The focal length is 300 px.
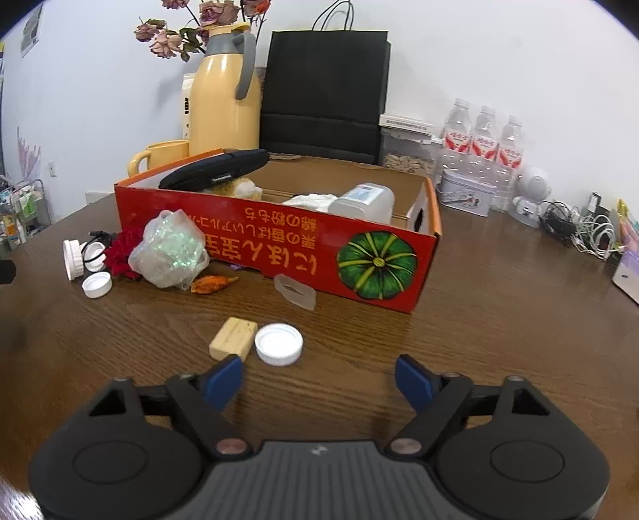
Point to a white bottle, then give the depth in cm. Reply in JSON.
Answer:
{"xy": [362, 202], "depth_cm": 24.9}

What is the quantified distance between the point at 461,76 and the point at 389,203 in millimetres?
493

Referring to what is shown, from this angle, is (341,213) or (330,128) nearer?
(341,213)

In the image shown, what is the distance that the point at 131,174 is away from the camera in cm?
45.3

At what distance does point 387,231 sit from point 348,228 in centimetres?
2.8

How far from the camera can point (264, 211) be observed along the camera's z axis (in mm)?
219

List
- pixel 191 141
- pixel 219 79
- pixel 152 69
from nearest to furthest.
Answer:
pixel 219 79
pixel 191 141
pixel 152 69

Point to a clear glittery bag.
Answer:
(170,250)

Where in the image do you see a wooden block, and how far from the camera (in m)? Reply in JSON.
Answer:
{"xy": [234, 338], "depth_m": 0.181}

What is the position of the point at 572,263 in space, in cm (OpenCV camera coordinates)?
(46.2, -4.6, 39.8)

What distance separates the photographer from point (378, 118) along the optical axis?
1.612ft

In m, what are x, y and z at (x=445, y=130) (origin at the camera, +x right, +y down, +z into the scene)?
(0.264, -0.333, 0.524)

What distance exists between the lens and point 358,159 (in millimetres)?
547

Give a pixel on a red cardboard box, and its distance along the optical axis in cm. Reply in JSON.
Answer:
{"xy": [280, 244], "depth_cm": 23.3}

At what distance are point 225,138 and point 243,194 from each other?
9.52 inches

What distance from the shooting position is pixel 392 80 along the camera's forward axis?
534 mm

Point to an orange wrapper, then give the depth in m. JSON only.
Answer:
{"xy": [212, 283], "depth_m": 0.231}

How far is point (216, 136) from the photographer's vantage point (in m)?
0.456

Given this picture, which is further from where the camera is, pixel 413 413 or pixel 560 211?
pixel 560 211

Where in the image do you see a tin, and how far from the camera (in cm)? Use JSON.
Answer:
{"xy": [467, 198], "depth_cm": 50.1}

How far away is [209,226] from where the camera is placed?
24.3cm

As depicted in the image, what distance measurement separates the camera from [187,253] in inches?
8.41

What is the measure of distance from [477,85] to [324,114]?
1.172 ft
